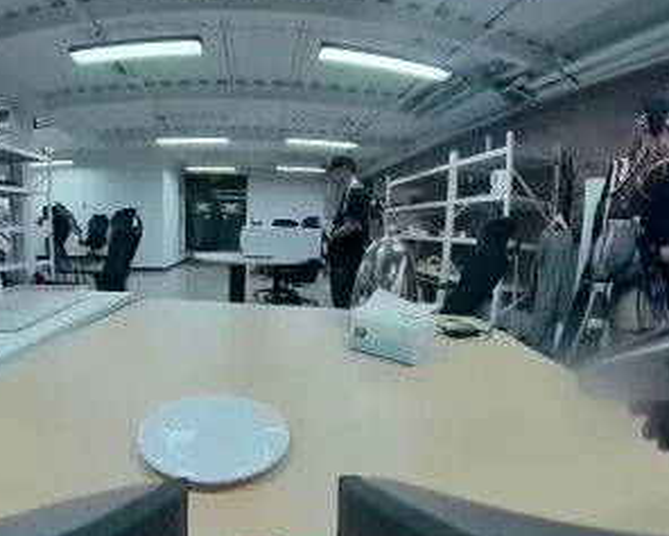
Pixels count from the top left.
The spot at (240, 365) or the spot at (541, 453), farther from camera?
I think the spot at (240, 365).

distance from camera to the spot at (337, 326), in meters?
I'd estimate 0.78 m.

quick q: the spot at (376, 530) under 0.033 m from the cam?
no

